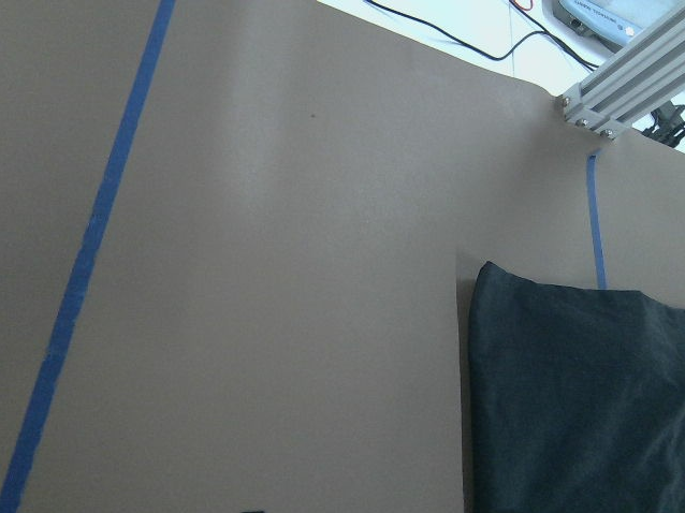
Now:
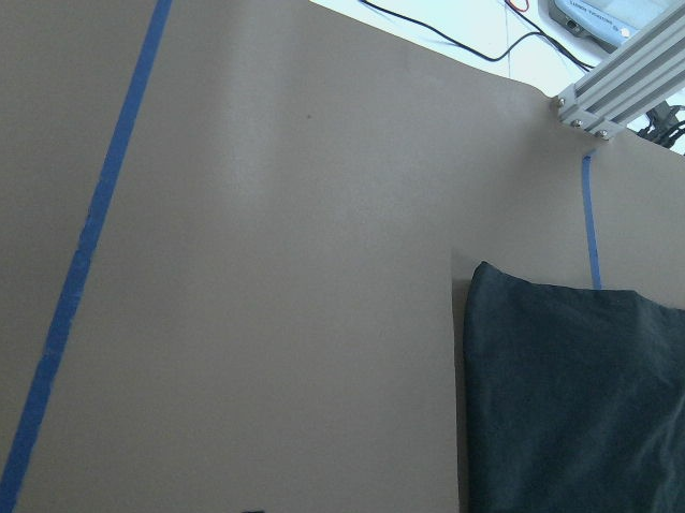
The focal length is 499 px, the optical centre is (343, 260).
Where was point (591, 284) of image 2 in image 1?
[596, 285]
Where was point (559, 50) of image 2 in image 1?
[564, 50]
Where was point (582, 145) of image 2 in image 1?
[587, 144]
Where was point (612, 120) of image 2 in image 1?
[617, 120]
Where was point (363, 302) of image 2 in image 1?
[367, 302]
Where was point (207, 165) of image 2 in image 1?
[211, 165]
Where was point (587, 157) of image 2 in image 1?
[593, 156]
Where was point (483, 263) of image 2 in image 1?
[488, 263]
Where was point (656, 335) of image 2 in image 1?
[662, 335]
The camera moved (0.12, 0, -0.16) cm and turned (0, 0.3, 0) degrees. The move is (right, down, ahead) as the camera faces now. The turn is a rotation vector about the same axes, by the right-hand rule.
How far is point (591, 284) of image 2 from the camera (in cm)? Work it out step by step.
In image 1: (596, 285)
Lens distortion: small
Without the rotation = (596, 285) rotated by (0, -0.3, 0) degrees = (593, 285)
Parallax in x = 593 - 591 = 2 px, too small to triangulate
Estimated depth ~ 43.5 cm
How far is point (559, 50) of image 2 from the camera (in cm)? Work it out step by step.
In image 1: (564, 50)
Lens distortion: small
Without the rotation = (564, 50) rotated by (0, -0.3, 0) degrees = (561, 50)
Parallax in x = 561 - 559 = 2 px, too small to triangulate
Estimated depth ~ 72.1 cm
